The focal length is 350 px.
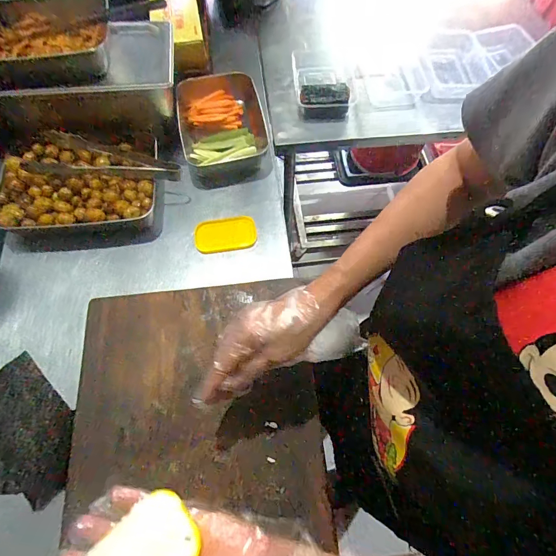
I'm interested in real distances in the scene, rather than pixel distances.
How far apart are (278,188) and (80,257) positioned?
362 mm

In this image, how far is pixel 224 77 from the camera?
72.6cm

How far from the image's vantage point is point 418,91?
723 millimetres

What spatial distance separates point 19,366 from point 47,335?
5.3cm

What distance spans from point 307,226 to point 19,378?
1.04m

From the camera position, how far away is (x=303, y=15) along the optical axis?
96.8cm

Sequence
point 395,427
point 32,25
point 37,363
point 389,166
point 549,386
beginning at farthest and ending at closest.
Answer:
1. point 389,166
2. point 32,25
3. point 37,363
4. point 395,427
5. point 549,386

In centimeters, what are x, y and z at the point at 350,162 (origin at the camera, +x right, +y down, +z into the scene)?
(29.1, -45.9, 140.0)

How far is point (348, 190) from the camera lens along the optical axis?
1.67 meters

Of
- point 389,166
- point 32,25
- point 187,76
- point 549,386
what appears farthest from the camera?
point 389,166

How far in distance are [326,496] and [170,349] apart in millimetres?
259

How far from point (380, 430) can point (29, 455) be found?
1.459 ft

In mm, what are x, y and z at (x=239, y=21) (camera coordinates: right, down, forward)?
(-108, -721, 986)

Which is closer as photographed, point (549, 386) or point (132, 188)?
point (549, 386)

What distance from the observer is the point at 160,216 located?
24.38 inches

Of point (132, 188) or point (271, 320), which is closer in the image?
point (271, 320)

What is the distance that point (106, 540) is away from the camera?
0.26 metres

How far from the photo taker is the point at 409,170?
141.5cm

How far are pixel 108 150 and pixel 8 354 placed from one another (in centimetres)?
36.3

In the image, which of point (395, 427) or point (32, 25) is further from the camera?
point (32, 25)

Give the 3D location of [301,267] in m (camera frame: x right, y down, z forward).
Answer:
(0.083, -0.039, 1.253)

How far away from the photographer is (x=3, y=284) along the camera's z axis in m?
0.55

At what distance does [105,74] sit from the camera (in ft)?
1.87
